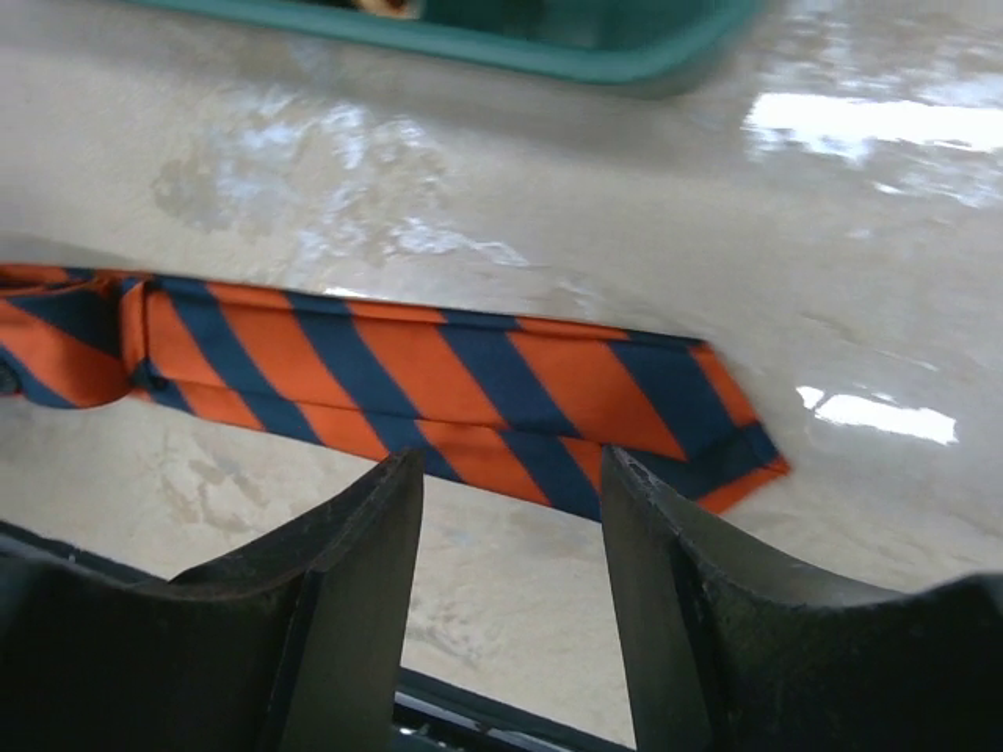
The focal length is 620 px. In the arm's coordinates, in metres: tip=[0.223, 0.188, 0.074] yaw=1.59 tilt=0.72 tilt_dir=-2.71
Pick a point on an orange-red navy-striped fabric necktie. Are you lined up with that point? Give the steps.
Orange-red navy-striped fabric necktie: pixel (513, 403)
Where the gripper would land if it went straight down: (564, 407)
Error right in the picture ≈ -0.018 m
Error up in the picture ≈ -0.001 m
Picture right, in the arm's axes = (cos(yaw), sin(yaw)) = (cos(1.59), sin(1.59)) = (-0.019, 1.000)
Picture up, in the arm's axes = (-sin(yaw), cos(yaw)) = (-1.000, -0.019)
Move = error right · picture right + error up · picture up = -0.018 · (-0.019, 1.000) + (-0.001) · (-1.000, -0.019) = (0.001, -0.018) m
Target = tip + move = (0.223, 0.188) + (0.001, -0.018) = (0.224, 0.170) m
Distance to move = √(0.001² + (-0.018)²) = 0.018 m
Lined up (within 0.02 m)? 0.018 < 0.02, so yes
